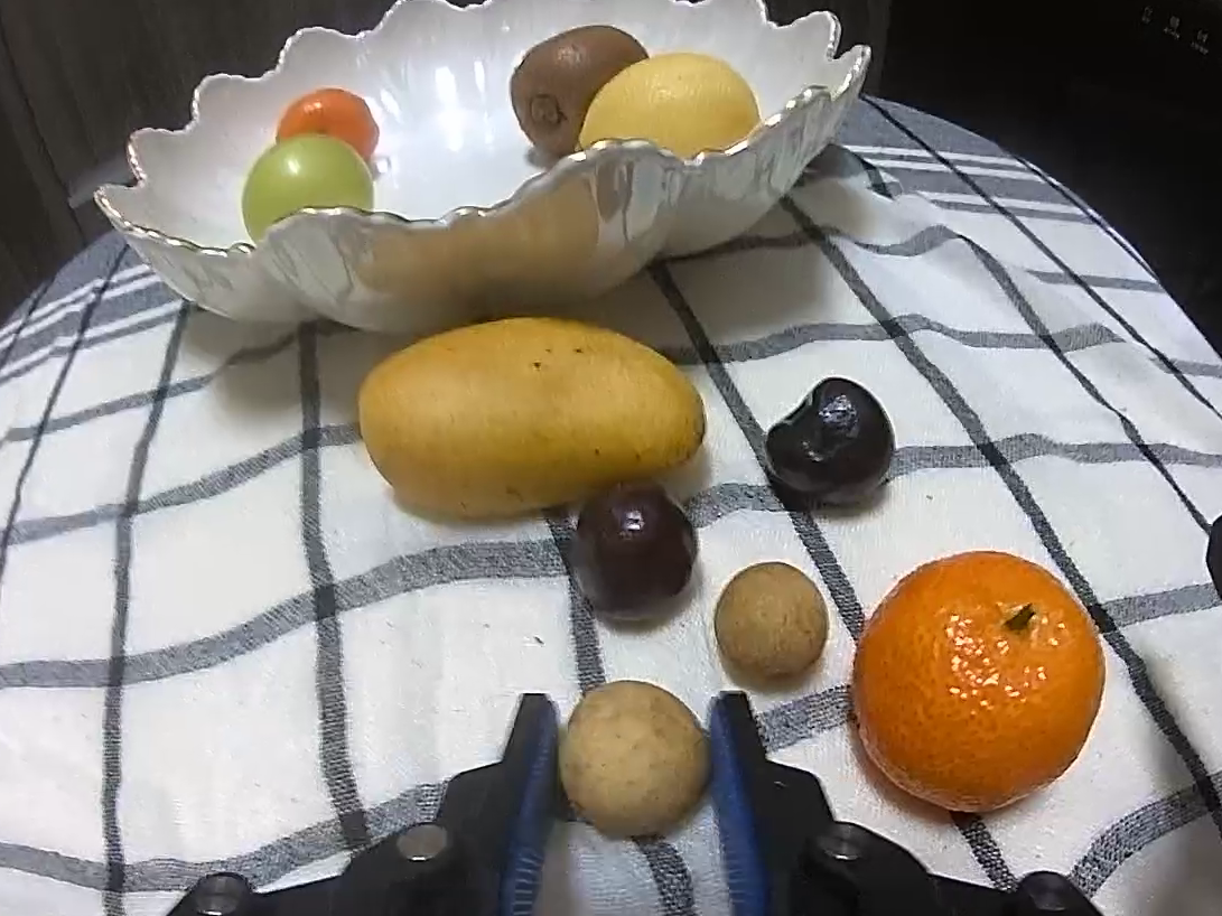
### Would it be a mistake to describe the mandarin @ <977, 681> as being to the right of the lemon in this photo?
no

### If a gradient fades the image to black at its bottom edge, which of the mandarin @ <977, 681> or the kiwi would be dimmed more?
the mandarin

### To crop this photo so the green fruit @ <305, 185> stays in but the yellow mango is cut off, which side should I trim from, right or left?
right

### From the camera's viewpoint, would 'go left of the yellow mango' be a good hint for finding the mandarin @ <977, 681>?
no

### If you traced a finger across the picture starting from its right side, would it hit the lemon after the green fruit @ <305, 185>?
no

